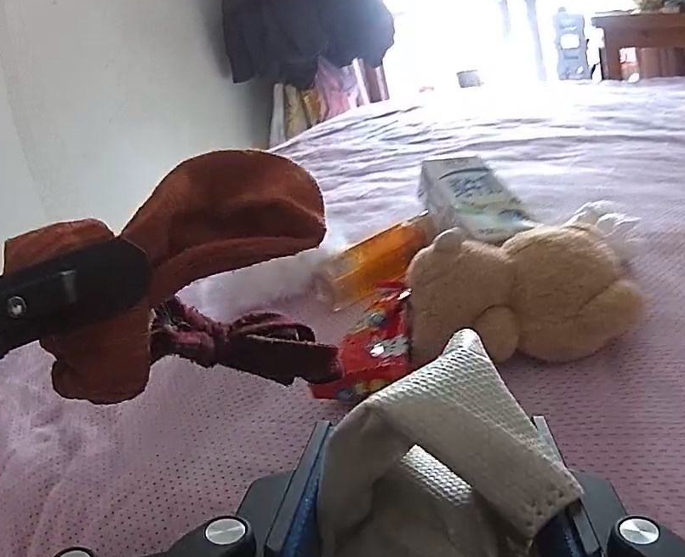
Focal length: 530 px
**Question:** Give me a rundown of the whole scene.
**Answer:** A plush toy, a red packet, an orange item and a whitish box are lying together on a pink bedspread. A gripper holding beige fabric is at the bottom, and a rust-coloured fabric piece with a dark bow comes in from the left. Behind the bed there are dark clothes hanging by the wall, a bright window and a wooden table.

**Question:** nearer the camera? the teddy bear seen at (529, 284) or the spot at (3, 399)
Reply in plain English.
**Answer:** It looks like the teddy bear seen at (529, 284) is nearer.

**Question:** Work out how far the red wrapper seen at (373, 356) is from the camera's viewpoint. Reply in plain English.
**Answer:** 26.1 centimeters or so.

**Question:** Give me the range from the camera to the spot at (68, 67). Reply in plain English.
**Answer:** Depth: 145.1 centimeters.

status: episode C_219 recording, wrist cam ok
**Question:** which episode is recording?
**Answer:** Episode C_219 is recording.

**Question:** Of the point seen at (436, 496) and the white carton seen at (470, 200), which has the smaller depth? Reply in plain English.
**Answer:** The point seen at (436, 496) is closer.

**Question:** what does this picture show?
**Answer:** A gripper with beige fabric at its jaws facing a small pile of items, including a tan plush toy, on a pink bed.

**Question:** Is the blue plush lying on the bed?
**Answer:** The plush is tan, not blue.

